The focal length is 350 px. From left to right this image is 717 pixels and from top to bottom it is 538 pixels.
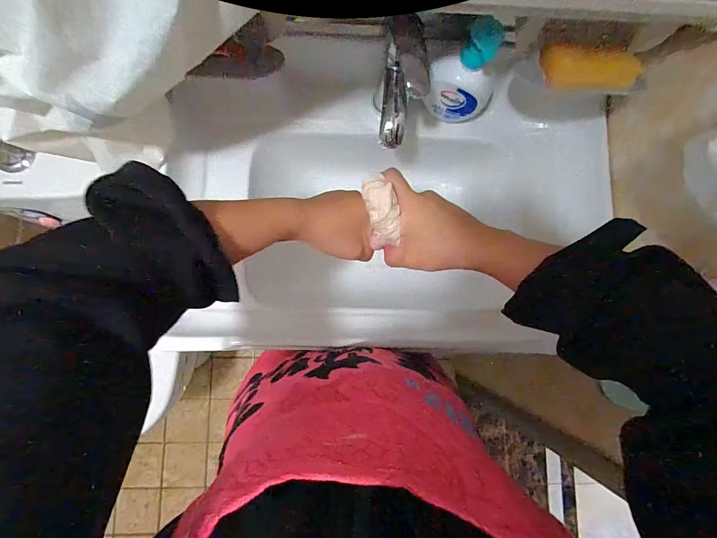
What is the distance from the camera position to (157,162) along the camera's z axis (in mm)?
499

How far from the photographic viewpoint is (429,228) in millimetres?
346

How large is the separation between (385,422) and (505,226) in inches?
18.30

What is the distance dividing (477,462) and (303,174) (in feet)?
1.725

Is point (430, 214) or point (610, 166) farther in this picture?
point (610, 166)

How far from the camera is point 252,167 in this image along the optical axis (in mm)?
575

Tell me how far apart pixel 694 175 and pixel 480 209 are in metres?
0.313

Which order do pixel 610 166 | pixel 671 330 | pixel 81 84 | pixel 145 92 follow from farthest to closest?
pixel 610 166
pixel 145 92
pixel 81 84
pixel 671 330

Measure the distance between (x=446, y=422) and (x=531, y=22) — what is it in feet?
1.597

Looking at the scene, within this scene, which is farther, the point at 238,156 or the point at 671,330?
the point at 238,156

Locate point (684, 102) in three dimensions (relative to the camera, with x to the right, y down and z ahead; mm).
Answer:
(419, -215, 447)

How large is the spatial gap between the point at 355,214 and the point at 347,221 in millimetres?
11

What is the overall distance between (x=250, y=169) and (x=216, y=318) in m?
0.247

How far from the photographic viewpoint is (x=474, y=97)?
20.66 inches

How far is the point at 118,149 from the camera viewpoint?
466 mm

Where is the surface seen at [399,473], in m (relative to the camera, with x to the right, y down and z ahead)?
(0.021, 0.106, 0.181)

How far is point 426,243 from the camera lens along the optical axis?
34.6 centimetres

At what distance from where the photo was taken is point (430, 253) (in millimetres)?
345

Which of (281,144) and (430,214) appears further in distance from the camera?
(281,144)

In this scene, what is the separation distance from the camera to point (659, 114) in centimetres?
48.2

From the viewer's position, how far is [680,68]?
17.62 inches

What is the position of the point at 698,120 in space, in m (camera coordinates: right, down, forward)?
(0.423, -0.185, 0.432)

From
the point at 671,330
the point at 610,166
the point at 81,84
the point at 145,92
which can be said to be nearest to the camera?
the point at 671,330
